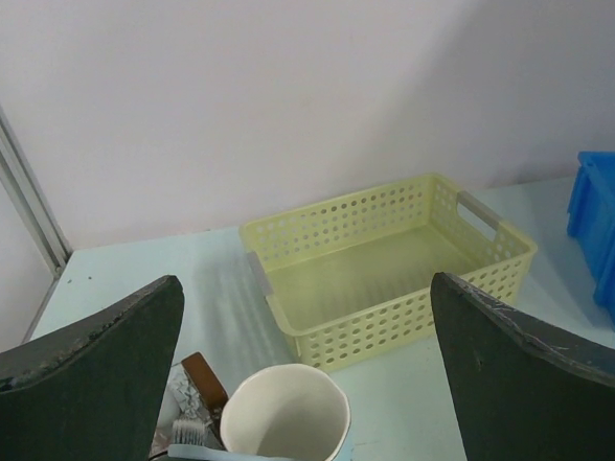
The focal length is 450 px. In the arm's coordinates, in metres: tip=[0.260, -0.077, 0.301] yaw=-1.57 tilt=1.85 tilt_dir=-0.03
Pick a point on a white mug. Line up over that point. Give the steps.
White mug: at (286, 411)
Spot straight below the gripper: below the picture
Gap right in the picture: about -0.036 m
Gap up in the picture: about 0.082 m
Picture right, in the arm's axes = (cos(yaw), sin(yaw)) = (cos(-1.57), sin(-1.57)) = (0.001, -1.000)
Picture up, in the arm's axes = (-sin(yaw), cos(yaw)) = (1.000, 0.001)
Move = gap right * picture right + gap up * picture up = -0.036 * (0.001, -1.000) + 0.082 * (1.000, 0.001) = (0.082, 0.036) m
Target = tip + move = (0.260, -0.077) + (0.082, 0.036) = (0.342, -0.041) m
Length of the move = sqrt(0.082^2 + 0.036^2) = 0.090 m
Lined up before moving (within 0.02 m)? 0.090 >= 0.02, so no
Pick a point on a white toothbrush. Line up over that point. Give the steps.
White toothbrush: at (187, 436)
Spot straight below the gripper: below the picture
Gap right in the picture: about -0.072 m
Gap up in the picture: about 0.017 m
Picture right, in the arm's axes = (cos(yaw), sin(yaw)) = (cos(-1.57), sin(-1.57)) = (0.001, -1.000)
Picture up, in the arm's axes = (-sin(yaw), cos(yaw)) = (1.000, 0.001)
Move = gap right * picture right + gap up * picture up = -0.072 * (0.001, -1.000) + 0.017 * (1.000, 0.001) = (0.017, 0.072) m
Target = tip + move = (0.260, -0.077) + (0.017, 0.072) = (0.277, -0.005) m
Length of the move = sqrt(0.017^2 + 0.072^2) = 0.074 m
Lined up before moving (within 0.02 m)? 0.074 >= 0.02, so no
